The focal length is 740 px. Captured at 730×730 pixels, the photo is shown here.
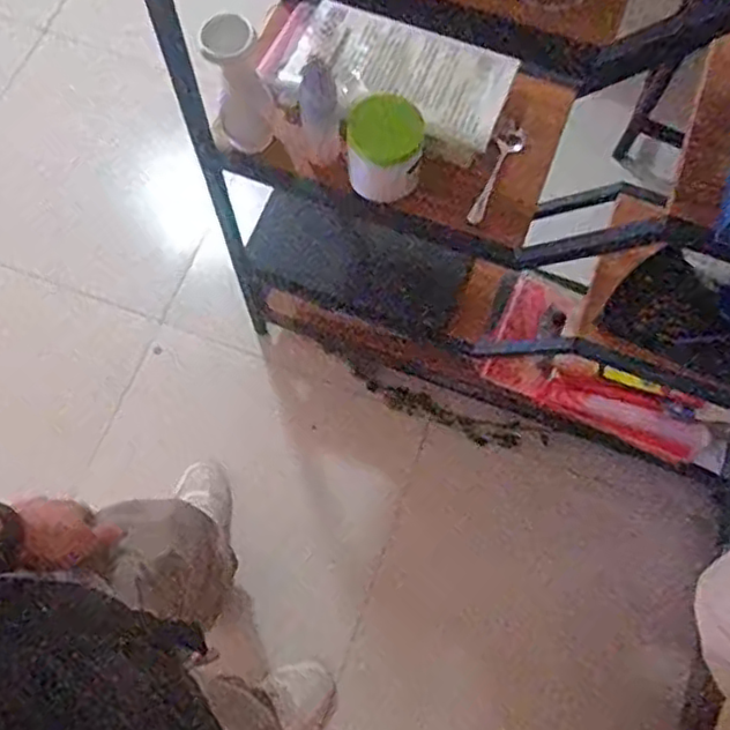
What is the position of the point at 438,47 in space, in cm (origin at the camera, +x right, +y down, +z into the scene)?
(9.5, -41.1, 95.5)

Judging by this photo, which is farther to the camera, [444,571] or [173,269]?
[173,269]

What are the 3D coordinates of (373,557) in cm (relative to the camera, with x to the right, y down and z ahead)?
(1.7, 37.2, 142.5)

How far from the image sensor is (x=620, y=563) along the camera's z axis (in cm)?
136.3

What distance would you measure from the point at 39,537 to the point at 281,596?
94.6cm

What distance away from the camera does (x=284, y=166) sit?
0.963m

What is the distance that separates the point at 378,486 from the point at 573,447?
1.266 feet

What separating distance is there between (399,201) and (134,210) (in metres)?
0.893

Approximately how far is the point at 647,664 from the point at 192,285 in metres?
1.169

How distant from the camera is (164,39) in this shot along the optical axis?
0.803 m

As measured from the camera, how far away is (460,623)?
1383mm

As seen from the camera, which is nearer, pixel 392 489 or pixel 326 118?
pixel 326 118

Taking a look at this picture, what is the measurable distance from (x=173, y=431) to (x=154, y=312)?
0.257 meters

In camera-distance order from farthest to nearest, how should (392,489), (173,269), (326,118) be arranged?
(173,269)
(392,489)
(326,118)

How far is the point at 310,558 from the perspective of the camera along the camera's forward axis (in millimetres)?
1479

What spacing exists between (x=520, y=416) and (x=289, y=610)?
1.933ft

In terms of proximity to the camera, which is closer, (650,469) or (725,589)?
(725,589)

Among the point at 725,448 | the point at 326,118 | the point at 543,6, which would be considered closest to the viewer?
the point at 543,6

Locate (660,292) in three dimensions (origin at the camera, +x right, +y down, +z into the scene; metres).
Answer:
(0.413, -0.101, 1.033)

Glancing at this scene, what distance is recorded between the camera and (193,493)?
53.76 inches

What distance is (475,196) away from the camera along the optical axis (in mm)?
947

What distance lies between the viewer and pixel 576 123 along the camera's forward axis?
65.30 inches

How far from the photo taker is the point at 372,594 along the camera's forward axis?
1.398 meters
